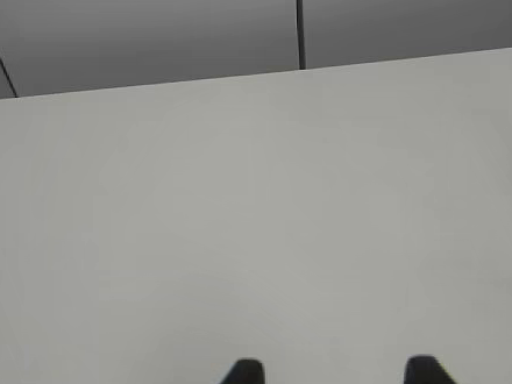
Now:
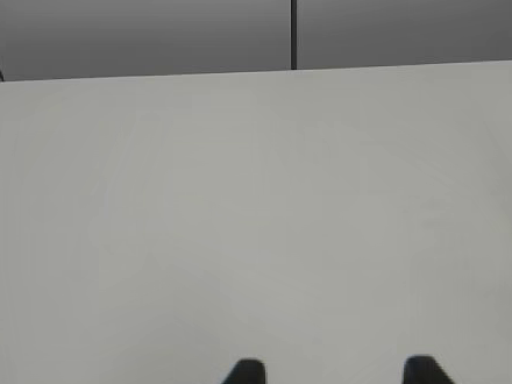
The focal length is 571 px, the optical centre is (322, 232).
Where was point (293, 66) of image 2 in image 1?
[302, 65]
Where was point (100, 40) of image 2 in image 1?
[109, 50]
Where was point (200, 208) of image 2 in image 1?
[216, 212]
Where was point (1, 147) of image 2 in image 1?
[18, 161]
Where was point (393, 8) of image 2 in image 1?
[399, 1]
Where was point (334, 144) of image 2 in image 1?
[346, 141]
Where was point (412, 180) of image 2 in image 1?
[426, 173]
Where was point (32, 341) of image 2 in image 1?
[57, 351]
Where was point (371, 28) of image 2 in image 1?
[377, 22]
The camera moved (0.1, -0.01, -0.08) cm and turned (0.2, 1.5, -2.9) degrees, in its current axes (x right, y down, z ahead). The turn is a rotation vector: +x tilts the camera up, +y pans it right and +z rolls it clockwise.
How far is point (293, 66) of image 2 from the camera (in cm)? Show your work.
Same point in image 1: (302, 65)
Lens distortion: small
Corrected for the turn = (302, 65) rotated by (-0.2, -1.5, 2.9) degrees = (295, 66)
Parallax in x = 295 - 293 = 2 px, too small to triangulate
Depth by eye ~ 82.0 cm
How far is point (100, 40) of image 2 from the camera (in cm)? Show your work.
Same point in image 1: (109, 50)
Lens distortion: small
Corrected for the turn = (109, 50) rotated by (-0.2, -1.5, 2.9) degrees = (102, 39)
Parallax in x = 102 - 100 = 2 px, too small to triangulate
Depth by eye ~ 75.4 cm
